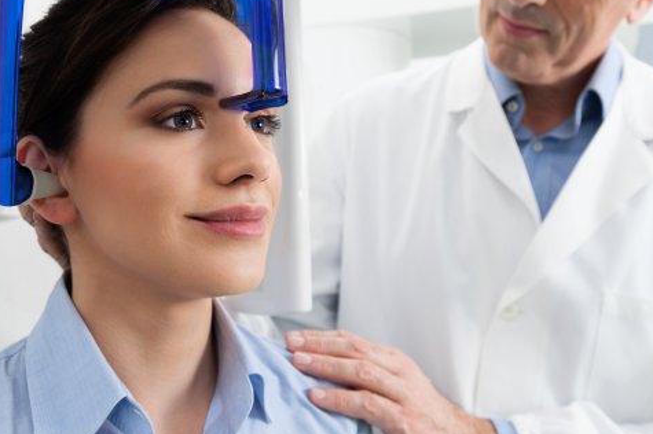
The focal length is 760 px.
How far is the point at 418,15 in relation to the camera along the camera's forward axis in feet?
4.52

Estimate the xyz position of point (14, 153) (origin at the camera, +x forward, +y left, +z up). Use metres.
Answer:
(0.52, 0.22, 0.04)

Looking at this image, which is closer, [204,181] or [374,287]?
[204,181]

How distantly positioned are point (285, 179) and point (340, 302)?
389mm

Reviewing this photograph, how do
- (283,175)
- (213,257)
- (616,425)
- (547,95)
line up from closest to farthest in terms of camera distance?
(213,257) → (283,175) → (616,425) → (547,95)

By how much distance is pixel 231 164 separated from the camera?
59 cm

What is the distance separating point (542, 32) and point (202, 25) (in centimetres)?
52

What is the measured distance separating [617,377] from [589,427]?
4.2 inches

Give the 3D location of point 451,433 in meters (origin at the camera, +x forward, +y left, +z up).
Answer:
(0.87, -0.14, -0.24)

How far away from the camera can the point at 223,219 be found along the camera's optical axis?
0.59 metres

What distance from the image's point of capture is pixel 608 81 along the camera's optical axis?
3.51 ft

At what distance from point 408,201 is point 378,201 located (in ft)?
0.15

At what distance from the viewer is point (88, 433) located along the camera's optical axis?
1.95ft

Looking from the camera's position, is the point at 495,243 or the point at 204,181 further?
the point at 495,243

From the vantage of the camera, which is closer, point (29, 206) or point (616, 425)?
point (29, 206)

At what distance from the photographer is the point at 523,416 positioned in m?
0.92

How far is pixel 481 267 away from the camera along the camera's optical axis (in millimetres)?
1005

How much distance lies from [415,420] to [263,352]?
0.18 m

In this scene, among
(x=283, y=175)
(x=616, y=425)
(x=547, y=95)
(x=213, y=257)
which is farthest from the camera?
(x=547, y=95)

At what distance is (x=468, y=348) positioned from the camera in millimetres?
985

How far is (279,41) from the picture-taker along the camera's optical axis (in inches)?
18.6

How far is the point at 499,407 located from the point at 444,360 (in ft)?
0.28

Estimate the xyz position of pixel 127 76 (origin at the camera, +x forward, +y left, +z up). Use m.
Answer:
(0.61, 0.16, 0.12)
